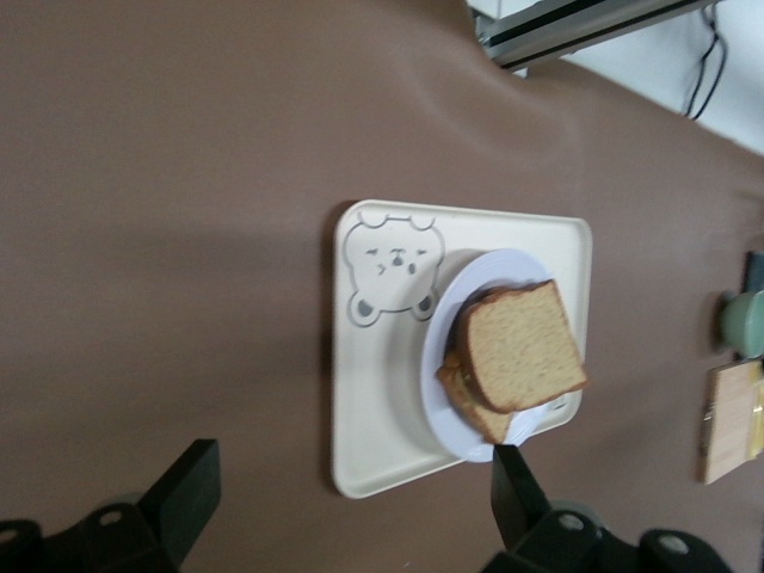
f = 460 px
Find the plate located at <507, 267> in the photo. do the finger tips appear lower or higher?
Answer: Lower.
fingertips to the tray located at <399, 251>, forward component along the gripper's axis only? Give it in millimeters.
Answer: 271 millimeters.
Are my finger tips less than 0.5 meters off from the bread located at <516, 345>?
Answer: Yes.
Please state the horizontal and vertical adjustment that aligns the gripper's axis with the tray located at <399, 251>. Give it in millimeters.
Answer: Right 22 millimeters, up 76 millimeters.
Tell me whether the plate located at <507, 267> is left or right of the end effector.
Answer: Right.
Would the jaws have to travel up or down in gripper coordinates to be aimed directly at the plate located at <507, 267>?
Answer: Up.
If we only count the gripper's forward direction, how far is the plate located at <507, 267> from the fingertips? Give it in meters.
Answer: 0.317 meters.
